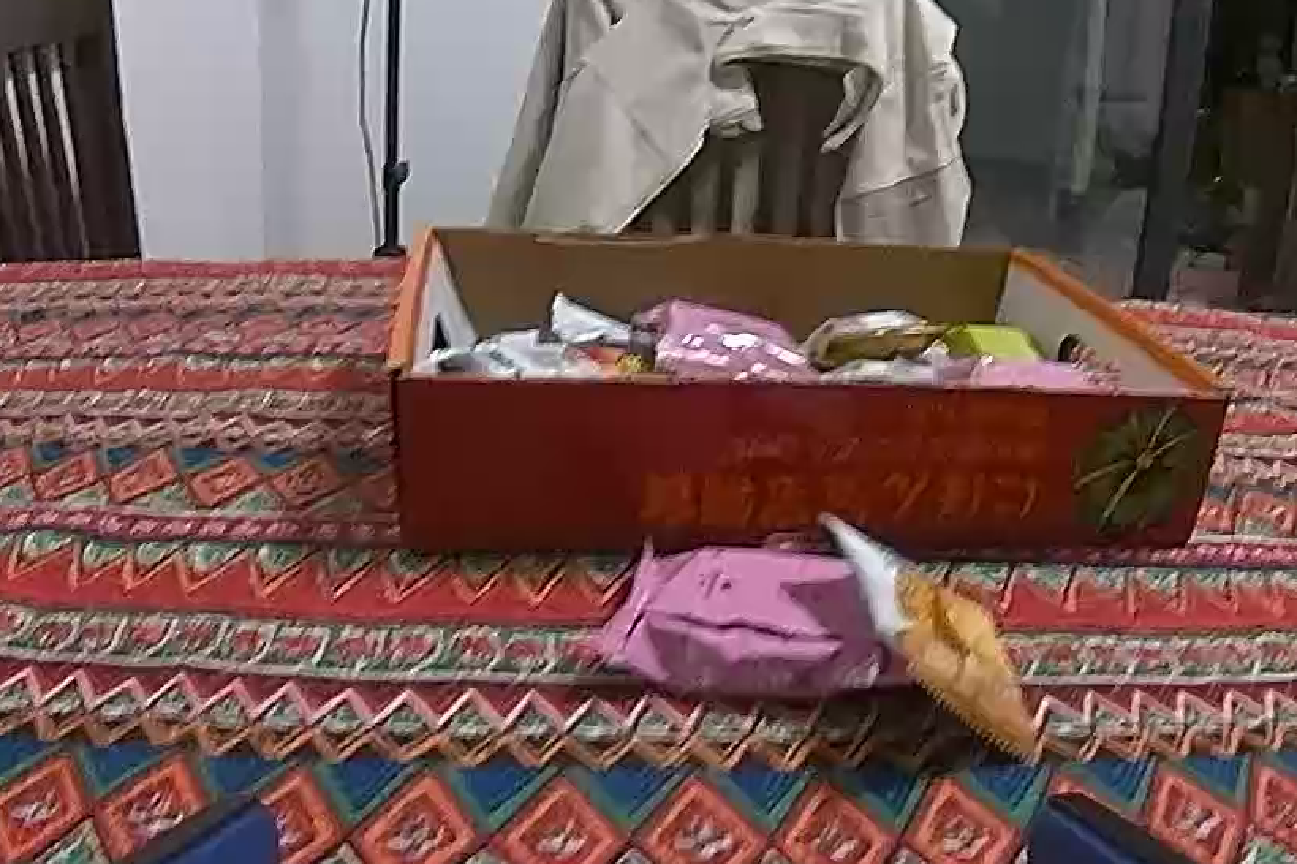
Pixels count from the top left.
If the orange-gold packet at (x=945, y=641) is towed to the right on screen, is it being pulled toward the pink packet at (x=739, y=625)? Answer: no
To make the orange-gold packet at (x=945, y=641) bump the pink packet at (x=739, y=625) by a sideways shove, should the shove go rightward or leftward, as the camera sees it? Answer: leftward
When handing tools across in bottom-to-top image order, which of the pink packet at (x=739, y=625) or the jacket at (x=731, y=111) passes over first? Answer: the pink packet
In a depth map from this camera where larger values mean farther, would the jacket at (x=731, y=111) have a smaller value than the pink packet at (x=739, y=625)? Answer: no
